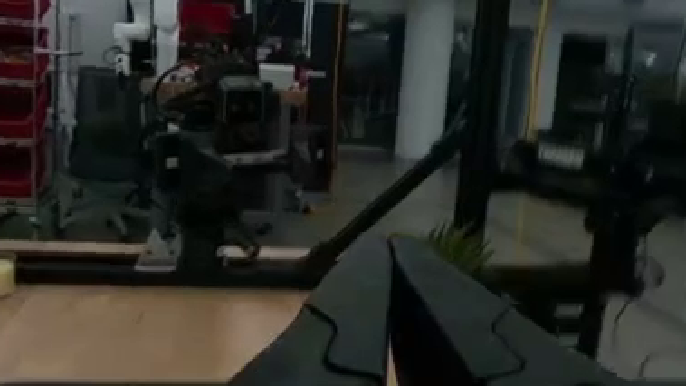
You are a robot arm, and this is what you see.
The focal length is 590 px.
Comparing pixel [665, 185] and pixel [71, 71], the smaller distance from the camera belongs to pixel [665, 185].
Comparing pixel [464, 0] with pixel [26, 38], the nearer to the camera is pixel [26, 38].
Measured from the camera, pixel [46, 209] is 298 cm away.
The camera is separated from pixel [482, 194] by 78 cm.
The z-distance from the camera to pixel [607, 305] is 83 cm.
